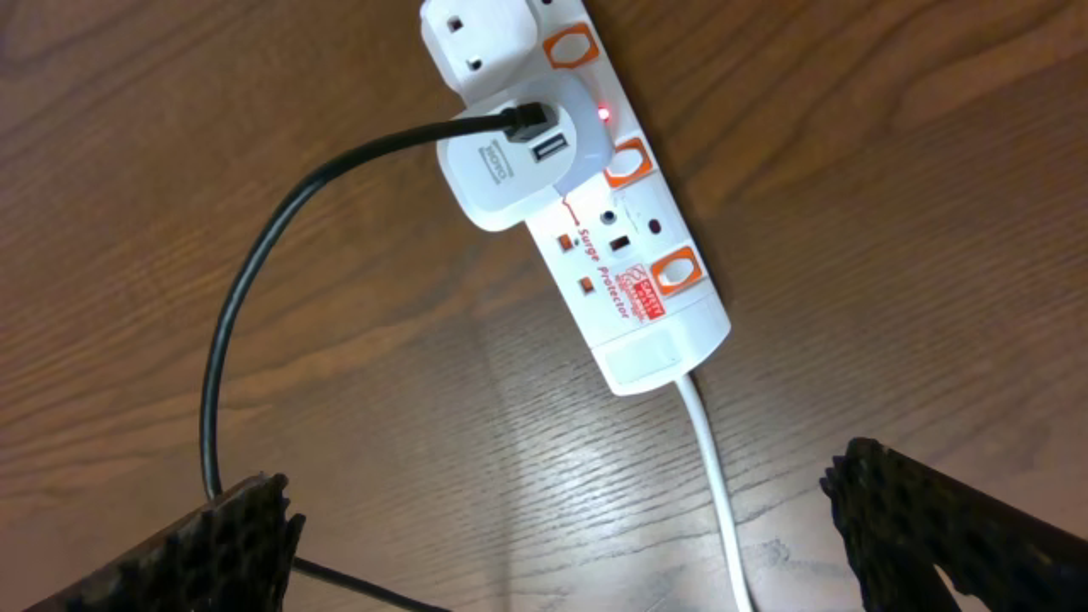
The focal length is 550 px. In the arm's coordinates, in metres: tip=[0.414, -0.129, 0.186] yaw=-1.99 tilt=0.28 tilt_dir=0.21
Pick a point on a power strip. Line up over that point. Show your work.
Power strip: at (609, 232)
Spot straight below the gripper: (600, 306)
Error right in the picture ≈ 0.003 m
Error up in the picture ≈ 0.034 m
Picture right, in the arm's axes = (cos(yaw), sin(yaw)) = (cos(-1.99), sin(-1.99)) = (-0.407, -0.913)
Picture up, in the arm's axes = (-sin(yaw), cos(yaw)) = (0.913, -0.407)
Move = error right · picture right + error up · picture up = 0.003 · (-0.407, -0.913) + 0.034 · (0.913, -0.407) = (0.030, -0.017) m
Target = tip + move = (0.414, -0.129) + (0.030, -0.017) = (0.444, -0.146) m
Distance to move = √(0.030² + (-0.017)²) = 0.034 m
Already lined up (within 0.02 m)? 0.034 ≥ 0.02, so no
